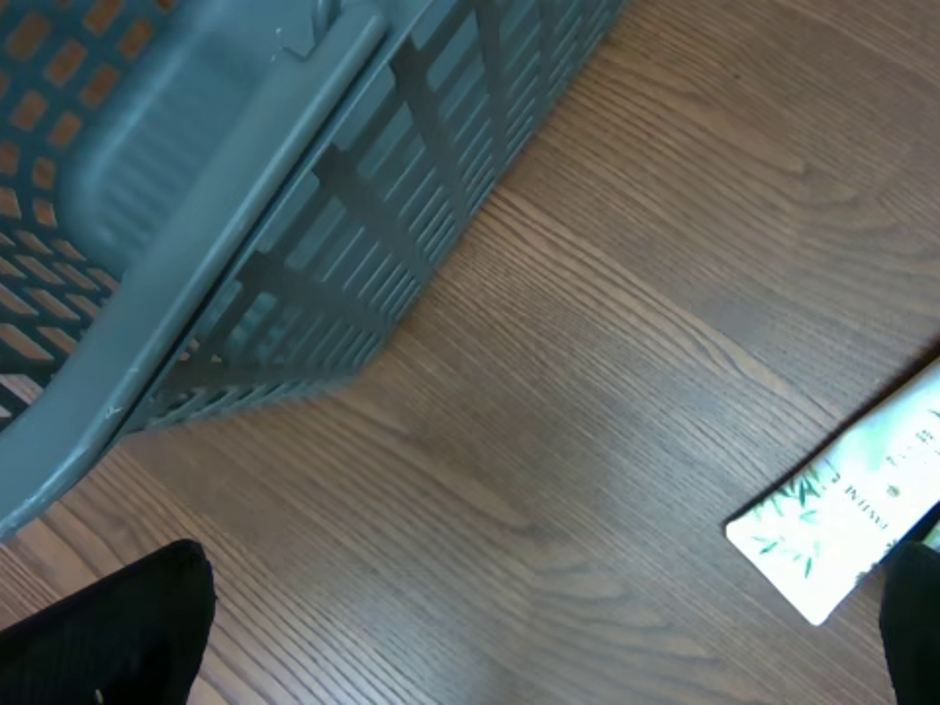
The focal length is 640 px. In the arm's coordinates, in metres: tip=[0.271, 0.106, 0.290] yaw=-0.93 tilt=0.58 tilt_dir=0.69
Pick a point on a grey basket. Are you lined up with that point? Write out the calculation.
Grey basket: pixel (241, 155)
Where the gripper would land: (549, 467)
Error right in the picture ≈ -0.064 m
Error up in the picture ≈ 0.079 m
Picture right, in the arm's axes = (cos(yaw), sin(yaw)) = (cos(-0.93), sin(-0.93)) = (0.598, -0.802)
Picture up, in the arm's axes = (-sin(yaw), cos(yaw)) = (0.802, 0.598)
Move = error right × picture right + error up × picture up = -0.064 × (0.598, -0.802) + 0.079 × (0.802, 0.598) = (0.025, 0.099) m
New position = tip + move = (0.271, 0.106) + (0.025, 0.099) = (0.296, 0.205) m
Distance to move = √(0.025² + 0.099²) = 0.102 m
Lined up (within 0.02 m)? 0.102 ≥ 0.02, so no
